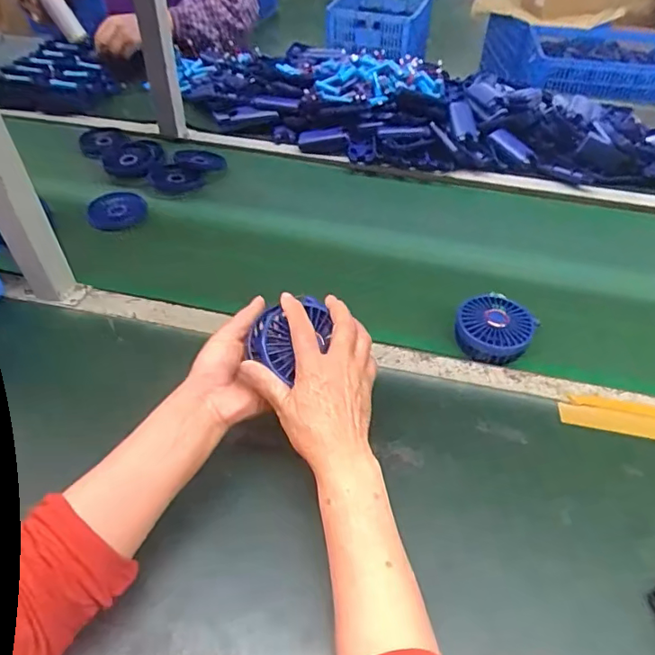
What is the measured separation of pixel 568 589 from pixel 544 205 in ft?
1.990

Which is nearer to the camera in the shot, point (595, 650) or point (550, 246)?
point (595, 650)

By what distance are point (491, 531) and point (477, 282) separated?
1.212 ft

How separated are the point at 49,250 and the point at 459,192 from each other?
628 mm

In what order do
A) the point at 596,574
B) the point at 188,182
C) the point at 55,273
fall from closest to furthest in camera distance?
the point at 596,574, the point at 55,273, the point at 188,182

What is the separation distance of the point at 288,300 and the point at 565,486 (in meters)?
0.327

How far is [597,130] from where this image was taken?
899mm

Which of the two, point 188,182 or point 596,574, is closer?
point 596,574

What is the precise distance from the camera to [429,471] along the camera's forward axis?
0.538 meters

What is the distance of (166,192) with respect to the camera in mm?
859

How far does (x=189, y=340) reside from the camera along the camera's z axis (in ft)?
2.113

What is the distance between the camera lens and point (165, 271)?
805 mm

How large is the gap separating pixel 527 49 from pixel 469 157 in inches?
70.68

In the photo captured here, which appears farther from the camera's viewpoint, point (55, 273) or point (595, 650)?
point (55, 273)

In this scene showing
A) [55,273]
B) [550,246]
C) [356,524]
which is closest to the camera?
[356,524]

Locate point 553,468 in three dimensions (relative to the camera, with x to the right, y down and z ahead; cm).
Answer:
(22.8, 14.2, 53.8)

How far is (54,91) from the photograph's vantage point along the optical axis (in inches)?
40.03

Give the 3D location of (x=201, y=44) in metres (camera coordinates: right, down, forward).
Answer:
(-0.273, -0.615, 1.160)

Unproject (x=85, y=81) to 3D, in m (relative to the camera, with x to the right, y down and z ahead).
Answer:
(-0.465, -0.473, 1.027)

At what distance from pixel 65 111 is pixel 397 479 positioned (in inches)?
37.49

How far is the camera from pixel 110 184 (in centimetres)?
86.1

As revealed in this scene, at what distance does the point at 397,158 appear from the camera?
934 mm

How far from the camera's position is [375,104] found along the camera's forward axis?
96.6cm
